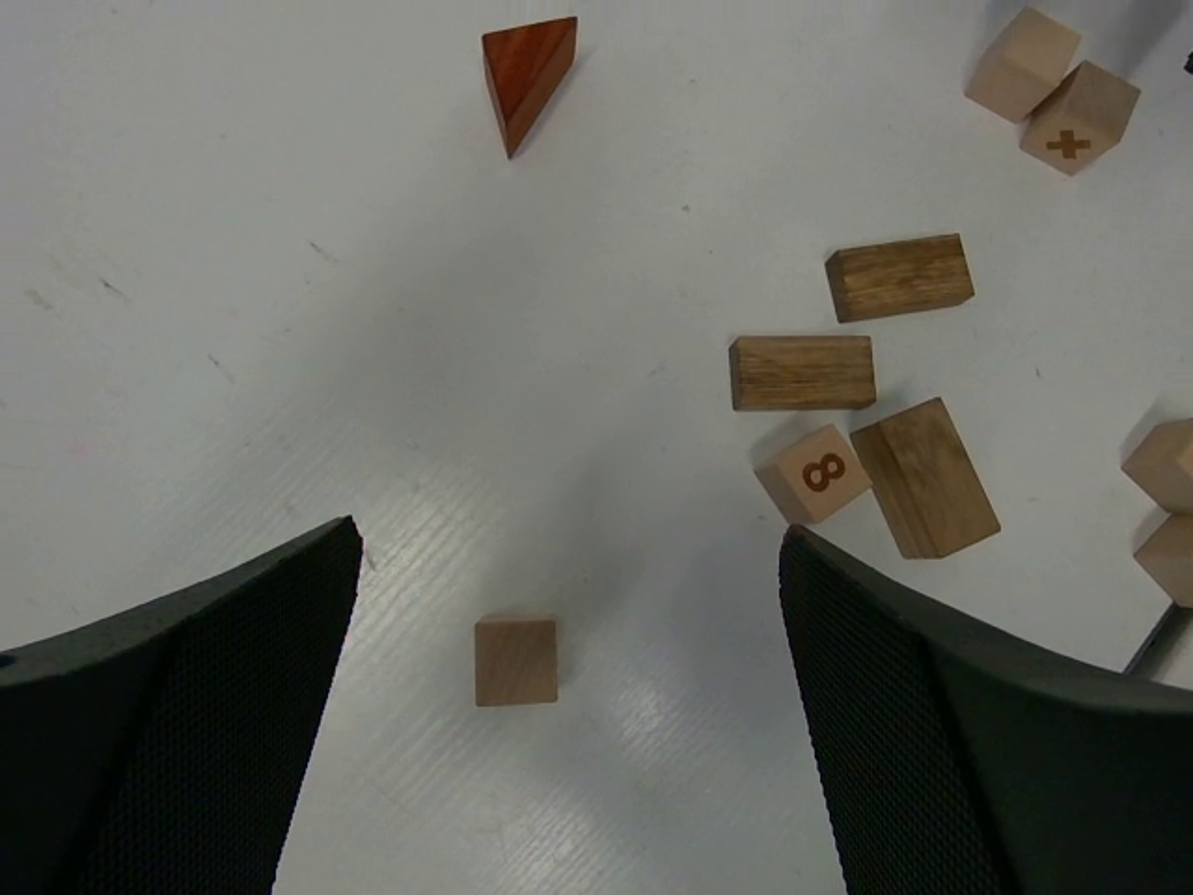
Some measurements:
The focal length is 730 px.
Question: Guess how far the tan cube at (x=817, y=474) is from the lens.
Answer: around 28.9 centimeters

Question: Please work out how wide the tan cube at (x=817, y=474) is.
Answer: around 3.8 centimeters

